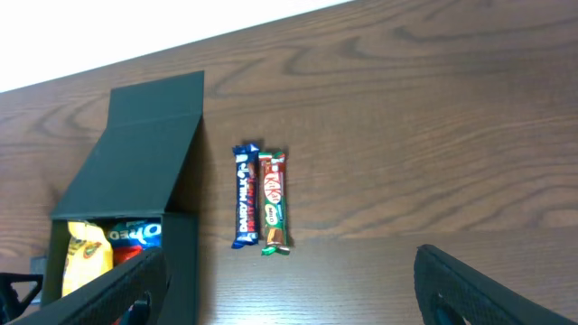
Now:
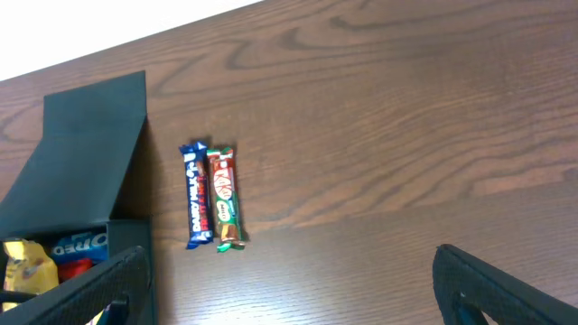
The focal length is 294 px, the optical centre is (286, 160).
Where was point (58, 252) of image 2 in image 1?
[113, 236]
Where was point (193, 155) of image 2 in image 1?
[245, 157]
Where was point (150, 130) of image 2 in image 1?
[205, 128]
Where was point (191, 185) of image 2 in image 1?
[242, 186]
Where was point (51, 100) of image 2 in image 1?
[117, 94]
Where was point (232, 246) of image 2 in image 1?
[277, 251]
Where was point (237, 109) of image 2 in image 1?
[291, 114]
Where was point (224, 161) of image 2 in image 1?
[275, 165]
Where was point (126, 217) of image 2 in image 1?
[178, 210]
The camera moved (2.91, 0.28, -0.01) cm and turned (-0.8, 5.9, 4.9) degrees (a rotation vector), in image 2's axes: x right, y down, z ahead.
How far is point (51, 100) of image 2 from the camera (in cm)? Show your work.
Match in image 1: (117, 94)
Lens distortion: small
Without the rotation = (117, 94) rotated by (0.8, -5.9, -4.9) degrees = (68, 102)
Parallax in x = 68 - 51 = 17 px
Pixels from centre = 68 - 286 = -218 px
Depth = (focal length · move right - pixels from centre · move ahead) / parallax = (294 · 2.91 - (-218) · (-0.01)) / 17 = (855.54 - 2.18) / 17 = 853.36 / 17 = 50.2 cm
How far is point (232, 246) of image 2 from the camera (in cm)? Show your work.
Match in image 1: (277, 251)
Lens distortion: small
Without the rotation = (277, 251) rotated by (0.8, -5.9, -4.9) degrees = (254, 249)
Parallax in x = 254 - 232 = 22 px
Pixels from centre = 254 - 286 = -32 px
Depth = (focal length · move right - pixels from centre · move ahead) / parallax = (294 · 2.91 - (-32) · (-0.01)) / 22 = (855.54 - 0.32) / 22 = 855.22 / 22 = 38.9 cm
